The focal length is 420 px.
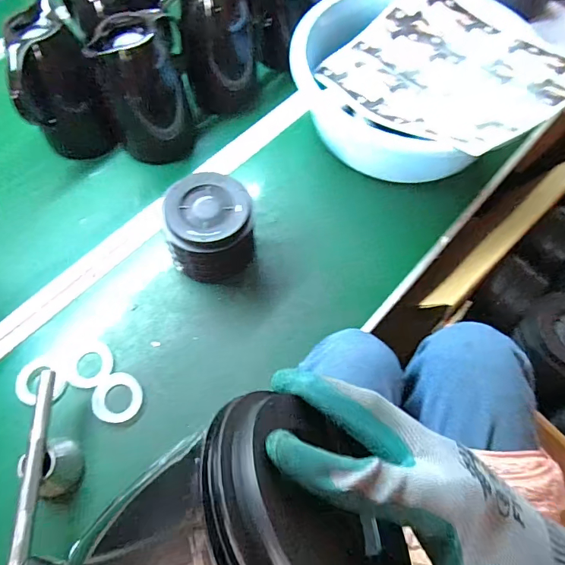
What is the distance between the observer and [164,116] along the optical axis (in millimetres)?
660

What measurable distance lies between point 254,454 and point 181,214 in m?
0.41

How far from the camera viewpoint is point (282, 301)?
586 millimetres

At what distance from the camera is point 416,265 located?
62.1 cm

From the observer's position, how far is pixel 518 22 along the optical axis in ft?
2.23

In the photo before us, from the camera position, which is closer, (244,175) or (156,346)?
(156,346)

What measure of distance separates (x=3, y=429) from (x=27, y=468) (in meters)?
0.21

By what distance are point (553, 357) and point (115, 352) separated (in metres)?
0.56

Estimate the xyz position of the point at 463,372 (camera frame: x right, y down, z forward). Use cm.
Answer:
(17.5, 8.7, 42.3)

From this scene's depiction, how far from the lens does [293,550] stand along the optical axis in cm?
17.0

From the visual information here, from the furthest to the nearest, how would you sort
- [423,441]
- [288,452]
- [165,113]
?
[165,113], [423,441], [288,452]

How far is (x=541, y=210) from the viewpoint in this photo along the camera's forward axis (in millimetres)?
641

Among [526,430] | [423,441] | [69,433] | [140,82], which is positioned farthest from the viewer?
[140,82]

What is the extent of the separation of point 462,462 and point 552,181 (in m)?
0.67

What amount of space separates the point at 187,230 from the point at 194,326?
0.14 m

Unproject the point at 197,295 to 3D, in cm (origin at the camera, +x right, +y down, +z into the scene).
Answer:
(-12.1, 1.7, 59.8)

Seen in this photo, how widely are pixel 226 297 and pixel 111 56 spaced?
361mm

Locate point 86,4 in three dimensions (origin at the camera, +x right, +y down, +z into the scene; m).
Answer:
(-0.294, -0.419, 0.613)

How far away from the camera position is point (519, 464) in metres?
0.39

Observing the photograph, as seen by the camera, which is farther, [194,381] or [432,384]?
[194,381]

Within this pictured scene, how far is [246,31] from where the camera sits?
0.69 m

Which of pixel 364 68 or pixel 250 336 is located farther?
pixel 364 68

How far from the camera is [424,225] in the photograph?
66.3 centimetres
